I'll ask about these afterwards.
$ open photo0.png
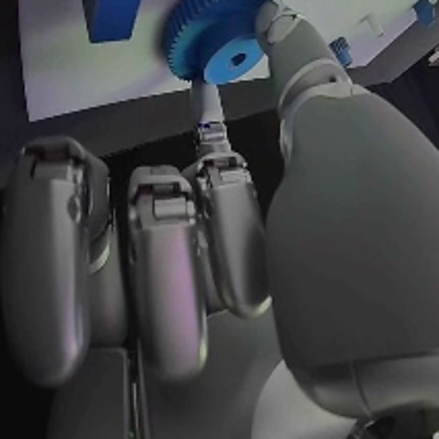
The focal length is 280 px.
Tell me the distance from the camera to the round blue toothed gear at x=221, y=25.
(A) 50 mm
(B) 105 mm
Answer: (B) 105 mm
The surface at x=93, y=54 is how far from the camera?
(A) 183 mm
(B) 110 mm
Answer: (B) 110 mm
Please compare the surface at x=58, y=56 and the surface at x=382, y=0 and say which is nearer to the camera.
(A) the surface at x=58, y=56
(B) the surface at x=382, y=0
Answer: (A) the surface at x=58, y=56
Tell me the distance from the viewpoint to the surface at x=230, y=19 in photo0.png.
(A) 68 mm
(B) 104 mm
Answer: (B) 104 mm
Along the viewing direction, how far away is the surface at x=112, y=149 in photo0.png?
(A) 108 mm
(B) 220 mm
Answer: (B) 220 mm
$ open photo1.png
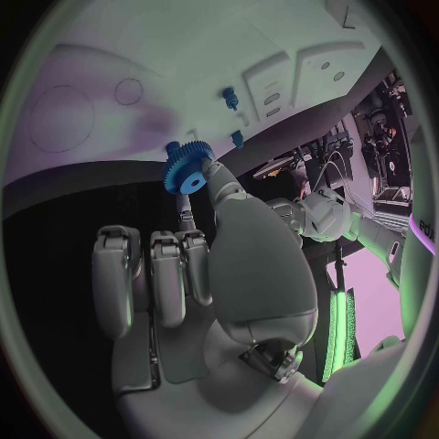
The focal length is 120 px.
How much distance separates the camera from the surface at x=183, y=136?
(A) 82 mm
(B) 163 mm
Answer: (B) 163 mm
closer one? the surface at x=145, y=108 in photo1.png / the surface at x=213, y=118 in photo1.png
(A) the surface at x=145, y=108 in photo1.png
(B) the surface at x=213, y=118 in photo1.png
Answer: (A) the surface at x=145, y=108 in photo1.png
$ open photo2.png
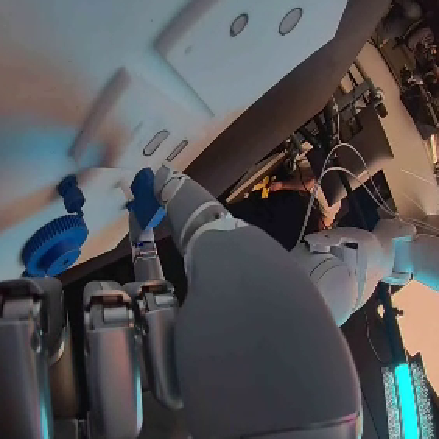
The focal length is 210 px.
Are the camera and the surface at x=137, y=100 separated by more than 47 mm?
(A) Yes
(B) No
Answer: (A) Yes
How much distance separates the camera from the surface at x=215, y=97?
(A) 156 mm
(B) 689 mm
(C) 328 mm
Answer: (A) 156 mm
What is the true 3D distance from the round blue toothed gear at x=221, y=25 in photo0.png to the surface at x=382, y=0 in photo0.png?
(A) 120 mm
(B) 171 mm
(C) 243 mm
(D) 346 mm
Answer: (B) 171 mm
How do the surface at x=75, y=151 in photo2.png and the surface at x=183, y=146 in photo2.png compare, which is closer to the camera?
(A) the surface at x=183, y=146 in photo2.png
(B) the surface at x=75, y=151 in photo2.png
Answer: (B) the surface at x=75, y=151 in photo2.png
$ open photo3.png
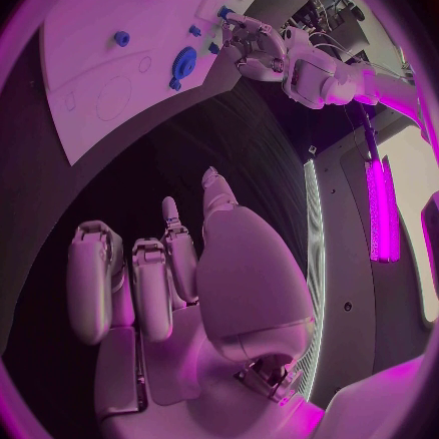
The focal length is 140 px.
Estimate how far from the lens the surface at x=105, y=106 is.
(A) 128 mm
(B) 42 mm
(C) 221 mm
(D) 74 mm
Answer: (A) 128 mm
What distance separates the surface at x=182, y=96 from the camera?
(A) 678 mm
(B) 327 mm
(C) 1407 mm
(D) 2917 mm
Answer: (B) 327 mm
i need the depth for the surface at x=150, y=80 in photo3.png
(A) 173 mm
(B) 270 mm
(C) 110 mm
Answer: (A) 173 mm
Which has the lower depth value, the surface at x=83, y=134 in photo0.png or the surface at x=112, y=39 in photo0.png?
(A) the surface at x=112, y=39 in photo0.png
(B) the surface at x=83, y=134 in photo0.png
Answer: (A) the surface at x=112, y=39 in photo0.png
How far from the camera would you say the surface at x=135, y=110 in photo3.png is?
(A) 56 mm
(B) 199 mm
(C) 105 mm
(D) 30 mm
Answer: (B) 199 mm
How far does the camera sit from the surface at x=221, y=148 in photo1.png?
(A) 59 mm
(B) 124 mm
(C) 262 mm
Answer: (C) 262 mm
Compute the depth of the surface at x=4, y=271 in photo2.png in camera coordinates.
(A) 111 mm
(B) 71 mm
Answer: (A) 111 mm
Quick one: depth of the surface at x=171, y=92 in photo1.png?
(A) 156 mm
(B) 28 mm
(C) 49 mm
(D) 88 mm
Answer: (D) 88 mm
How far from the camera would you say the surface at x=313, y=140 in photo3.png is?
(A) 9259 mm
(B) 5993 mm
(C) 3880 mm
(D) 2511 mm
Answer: (D) 2511 mm
